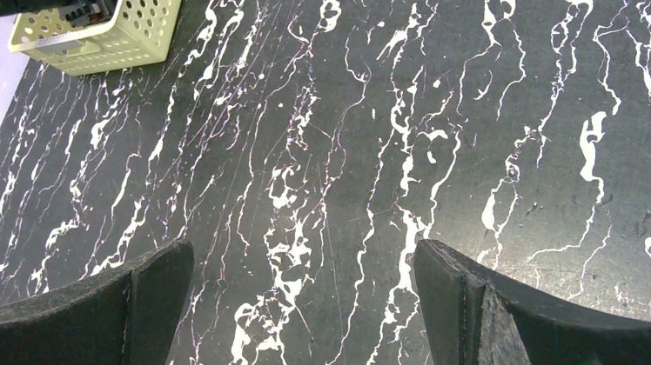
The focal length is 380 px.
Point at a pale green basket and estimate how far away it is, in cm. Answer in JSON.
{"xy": [124, 43], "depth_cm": 44.9}
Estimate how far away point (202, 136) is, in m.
0.422
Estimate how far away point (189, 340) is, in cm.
36.1
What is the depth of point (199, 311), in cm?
36.4
